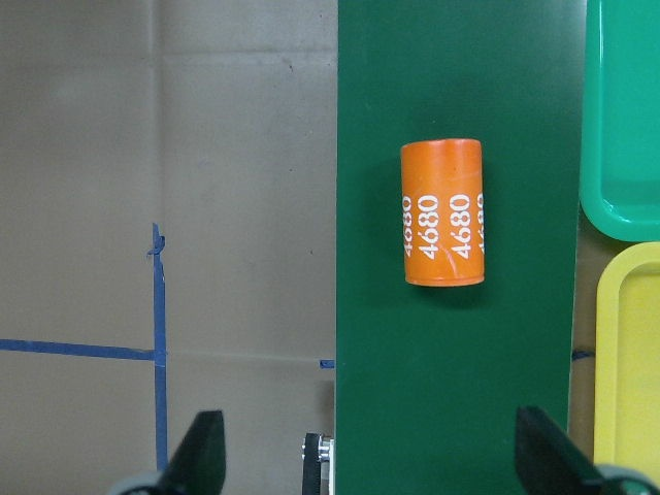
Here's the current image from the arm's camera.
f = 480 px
The sideways correction needed to align the end effector with the yellow tray at pixel <626, 428> is 21.1 cm right.
Per the wrist feed, pointing the jaws at the yellow tray at pixel <626, 428> needs a move down.
